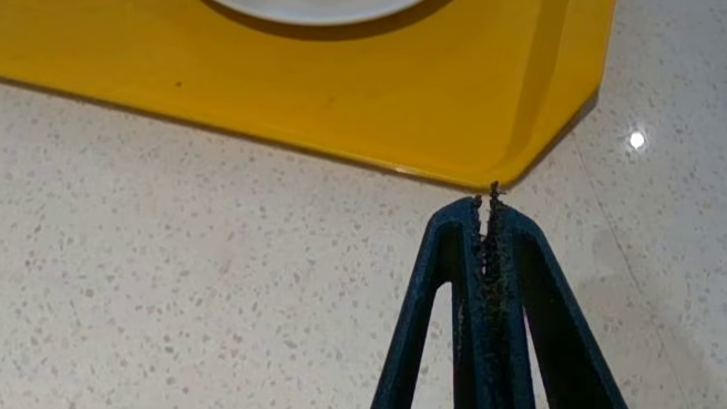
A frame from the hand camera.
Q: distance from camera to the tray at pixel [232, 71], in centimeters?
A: 39.8
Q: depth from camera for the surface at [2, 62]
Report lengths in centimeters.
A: 39.4
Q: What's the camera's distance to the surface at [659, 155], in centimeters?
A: 36.7
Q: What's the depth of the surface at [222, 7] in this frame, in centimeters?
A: 41.9
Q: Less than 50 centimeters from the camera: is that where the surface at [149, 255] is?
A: yes
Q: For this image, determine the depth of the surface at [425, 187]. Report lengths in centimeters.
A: 36.3
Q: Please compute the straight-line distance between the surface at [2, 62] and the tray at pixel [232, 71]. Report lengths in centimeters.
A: 11.9
